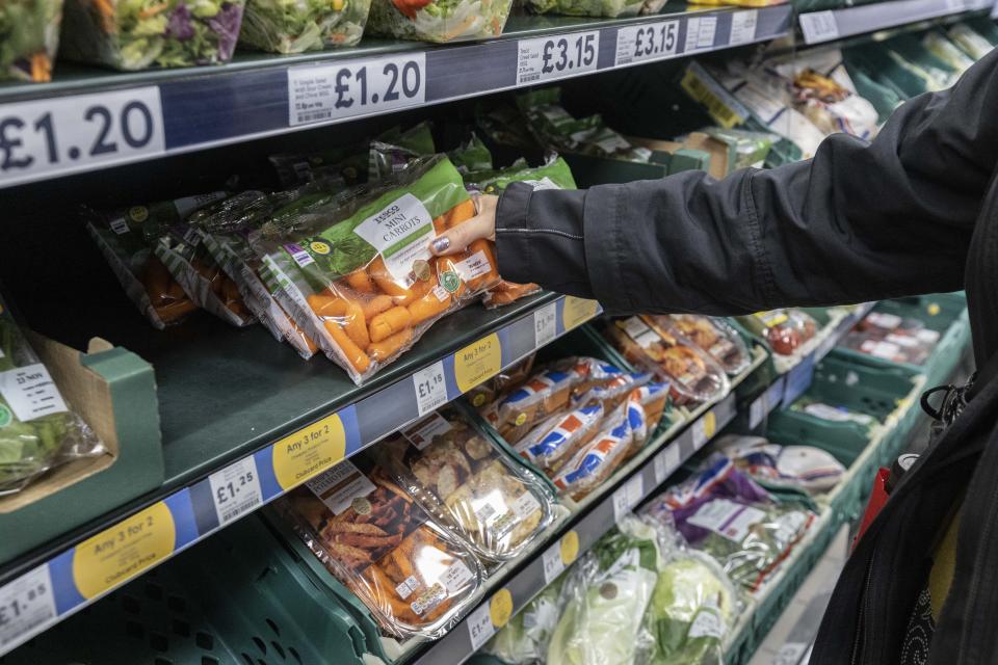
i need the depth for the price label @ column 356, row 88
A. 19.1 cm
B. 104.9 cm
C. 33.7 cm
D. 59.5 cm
B. 104.9 cm

